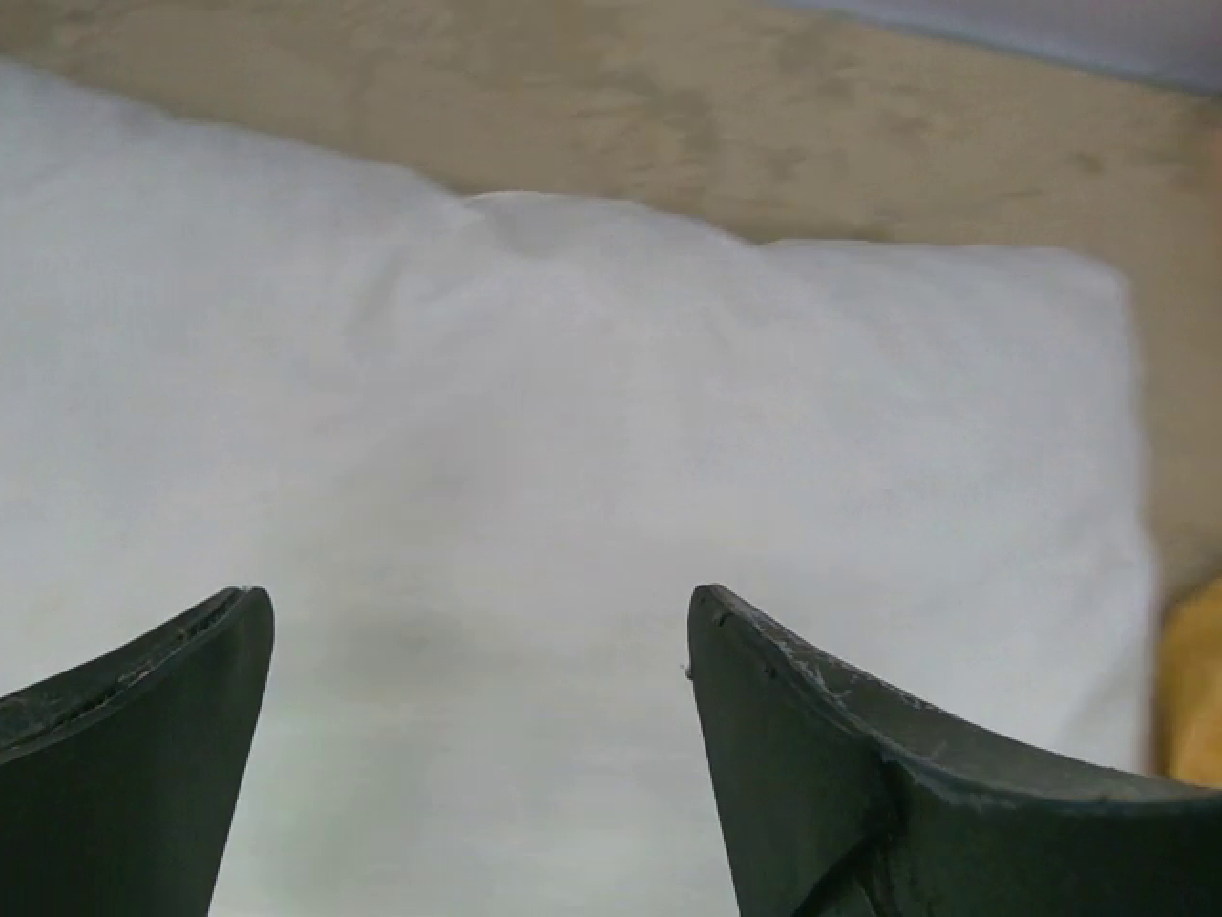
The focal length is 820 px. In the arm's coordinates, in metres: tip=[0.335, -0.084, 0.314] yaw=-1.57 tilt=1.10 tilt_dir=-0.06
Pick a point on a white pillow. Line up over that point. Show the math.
White pillow: at (134, 358)
Spot straight below the gripper: (453, 631)
Gap right in the image ≈ -0.090 m
Gap up in the image ≈ 0.073 m
Image right, in the arm's axes = (cos(yaw), sin(yaw)) = (cos(-1.57), sin(-1.57)) = (0.001, -1.000)
Image up, in the arm's axes = (-sin(yaw), cos(yaw)) = (1.000, 0.001)
Move = gap right · image right + gap up · image up = -0.090 · (0.001, -1.000) + 0.073 · (1.000, 0.001) = (0.073, 0.090) m
Goal = tip + move = (0.335, -0.084) + (0.073, 0.090) = (0.408, 0.006) m
Length of the move = √(0.073² + 0.090²) = 0.116 m
Lined up before the move (within 0.02 m)? 0.116 ≥ 0.02, so no
